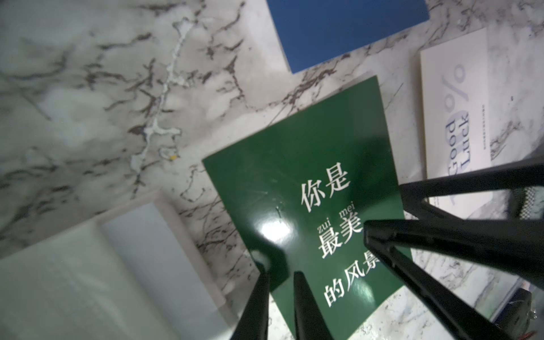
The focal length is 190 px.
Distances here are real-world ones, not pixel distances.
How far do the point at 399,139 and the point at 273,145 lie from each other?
0.261 ft

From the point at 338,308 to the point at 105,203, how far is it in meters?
0.120

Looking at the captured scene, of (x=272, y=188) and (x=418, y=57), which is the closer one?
(x=272, y=188)

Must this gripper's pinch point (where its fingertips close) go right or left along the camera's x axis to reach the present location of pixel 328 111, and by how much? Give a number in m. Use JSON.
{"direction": "right", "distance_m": 0.024}

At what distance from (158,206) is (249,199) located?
3.3 cm

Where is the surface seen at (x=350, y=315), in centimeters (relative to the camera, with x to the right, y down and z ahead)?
(4.3, 8.1, 11.5)

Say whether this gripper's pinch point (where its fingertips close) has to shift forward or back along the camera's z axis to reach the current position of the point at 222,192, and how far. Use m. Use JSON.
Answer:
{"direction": "back", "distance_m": 0.020}

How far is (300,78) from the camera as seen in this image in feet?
0.269

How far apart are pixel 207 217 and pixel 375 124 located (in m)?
0.094

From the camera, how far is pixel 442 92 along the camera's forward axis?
12.1 centimetres

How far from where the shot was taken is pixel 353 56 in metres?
0.091

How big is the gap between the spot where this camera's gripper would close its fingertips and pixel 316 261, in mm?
21

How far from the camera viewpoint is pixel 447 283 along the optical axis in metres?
0.170

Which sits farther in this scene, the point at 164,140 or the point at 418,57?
the point at 418,57

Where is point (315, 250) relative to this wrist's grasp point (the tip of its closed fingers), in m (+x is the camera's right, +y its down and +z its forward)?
(0.018, -0.014, -0.001)

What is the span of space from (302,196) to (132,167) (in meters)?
0.066

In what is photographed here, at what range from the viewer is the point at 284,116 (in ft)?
0.267

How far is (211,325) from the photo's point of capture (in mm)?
78

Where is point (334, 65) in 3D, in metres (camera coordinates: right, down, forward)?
(0.026, -0.046, 0.088)

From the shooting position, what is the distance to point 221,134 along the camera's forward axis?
0.238 feet

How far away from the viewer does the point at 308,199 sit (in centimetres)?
9.0

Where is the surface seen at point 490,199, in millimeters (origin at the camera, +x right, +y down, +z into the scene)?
(200, 23, 179)

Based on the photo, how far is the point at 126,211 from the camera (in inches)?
2.50

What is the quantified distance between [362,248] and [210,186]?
9.0 cm

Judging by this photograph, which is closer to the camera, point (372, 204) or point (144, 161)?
point (144, 161)
